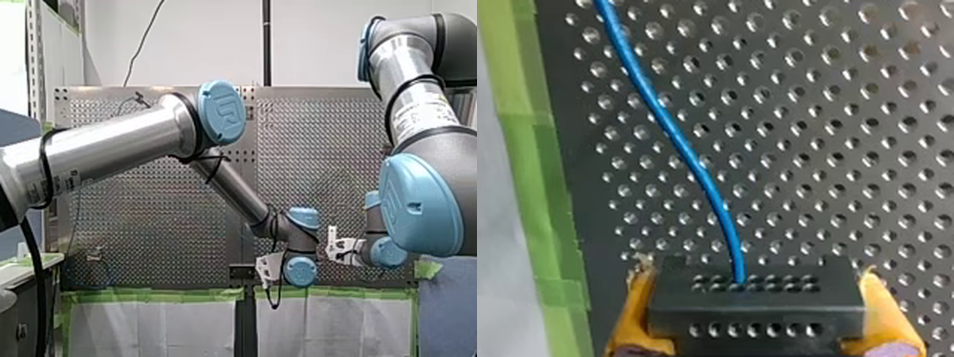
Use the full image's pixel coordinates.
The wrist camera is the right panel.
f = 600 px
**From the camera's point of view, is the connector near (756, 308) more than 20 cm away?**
Nope

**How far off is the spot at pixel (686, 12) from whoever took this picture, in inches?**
13.4 in

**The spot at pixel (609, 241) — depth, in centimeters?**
41.9 cm

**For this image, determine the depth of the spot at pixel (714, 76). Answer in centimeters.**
34.9 cm

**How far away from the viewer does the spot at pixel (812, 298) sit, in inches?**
4.4 in

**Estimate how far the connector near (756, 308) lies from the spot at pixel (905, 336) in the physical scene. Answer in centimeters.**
2.9 cm

